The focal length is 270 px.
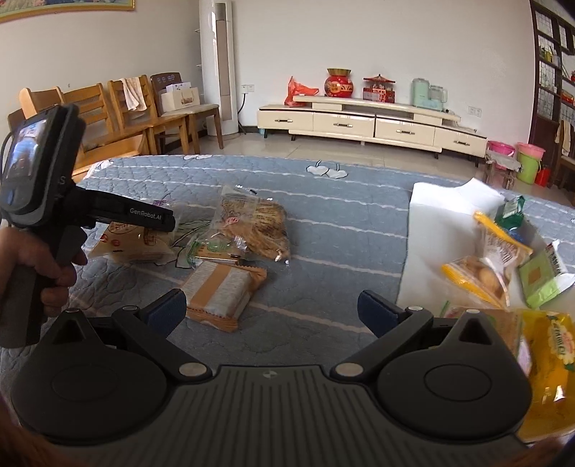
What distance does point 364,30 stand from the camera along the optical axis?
6.754 ft

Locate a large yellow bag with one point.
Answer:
(550, 374)

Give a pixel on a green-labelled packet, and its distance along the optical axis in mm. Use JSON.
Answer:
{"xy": [212, 250], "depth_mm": 259}

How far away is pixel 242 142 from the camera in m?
2.659

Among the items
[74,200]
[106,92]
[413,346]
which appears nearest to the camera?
[413,346]

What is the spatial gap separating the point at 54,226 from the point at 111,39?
2.317 meters

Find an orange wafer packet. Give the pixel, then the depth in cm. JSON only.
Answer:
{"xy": [225, 291], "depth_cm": 20.6}

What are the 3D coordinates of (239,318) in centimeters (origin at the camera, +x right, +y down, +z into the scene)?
(-3.1, 6.7, 19.5)

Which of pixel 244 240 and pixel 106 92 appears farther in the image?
pixel 106 92

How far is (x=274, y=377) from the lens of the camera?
0.180ft

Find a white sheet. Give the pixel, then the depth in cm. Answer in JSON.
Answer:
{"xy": [435, 230], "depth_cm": 28.8}

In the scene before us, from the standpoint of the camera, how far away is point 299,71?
8.277 ft

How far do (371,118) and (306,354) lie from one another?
2.581 metres

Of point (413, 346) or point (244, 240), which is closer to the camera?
point (413, 346)

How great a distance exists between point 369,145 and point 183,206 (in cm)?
254.5

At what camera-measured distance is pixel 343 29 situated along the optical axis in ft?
6.972

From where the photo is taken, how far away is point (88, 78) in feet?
4.573

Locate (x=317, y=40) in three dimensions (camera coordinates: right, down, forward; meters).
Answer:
(0.382, -1.963, 2.278)

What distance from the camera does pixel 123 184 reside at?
446mm

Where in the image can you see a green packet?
[543,277]

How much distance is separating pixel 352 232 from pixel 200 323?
0.184 m

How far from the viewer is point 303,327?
186 mm
